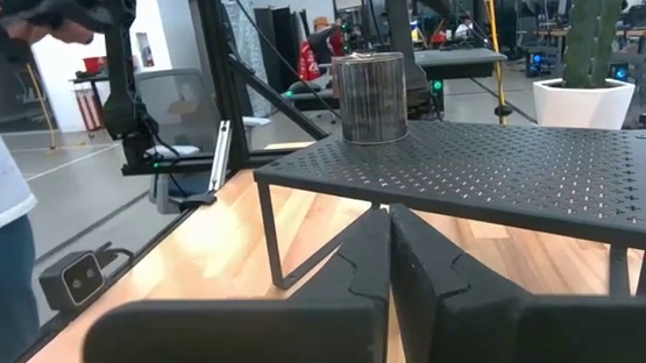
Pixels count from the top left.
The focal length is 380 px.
(1) Sideways, where's the black perforated tray at 567,182 compared to the fingertips?
Solution: 14.2 cm right
(2) distance from camera to the black perforated tray at 567,182?
Solution: 26.9 cm
